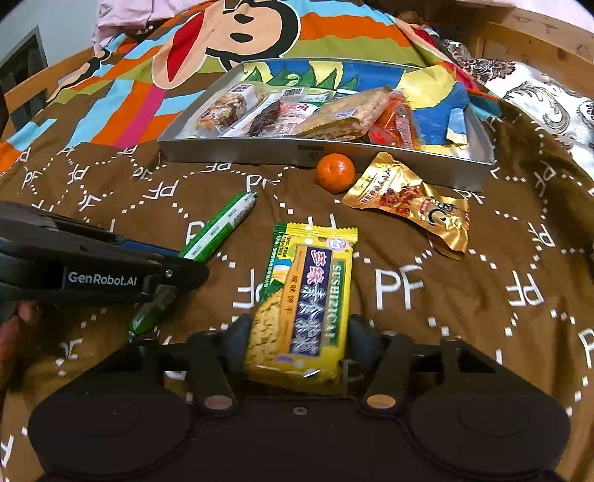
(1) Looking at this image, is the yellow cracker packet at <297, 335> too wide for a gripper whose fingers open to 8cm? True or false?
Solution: False
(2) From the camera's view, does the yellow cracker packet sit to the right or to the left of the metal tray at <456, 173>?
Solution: Left
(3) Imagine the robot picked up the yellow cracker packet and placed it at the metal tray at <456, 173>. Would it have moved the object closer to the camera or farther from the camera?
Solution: Farther
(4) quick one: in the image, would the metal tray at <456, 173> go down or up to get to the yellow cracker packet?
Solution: Down
